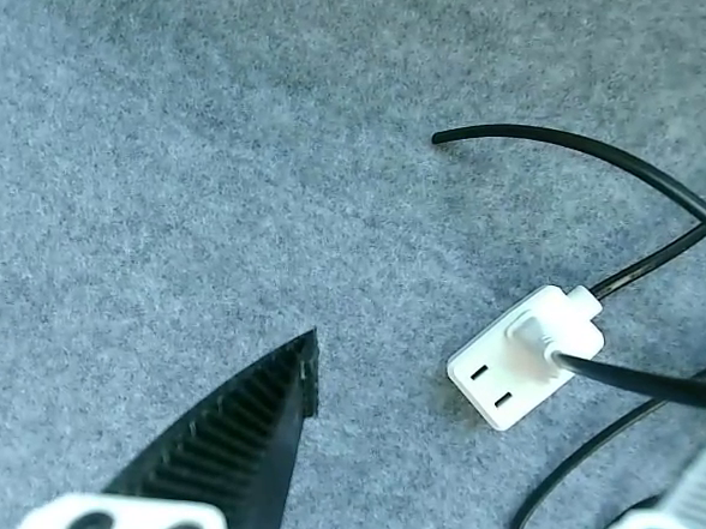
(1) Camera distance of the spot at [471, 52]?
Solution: About 8.2 in.
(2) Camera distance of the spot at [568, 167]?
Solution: About 7.9 in.
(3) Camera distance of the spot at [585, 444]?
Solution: About 7.7 in.
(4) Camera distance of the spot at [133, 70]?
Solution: About 9.1 in.
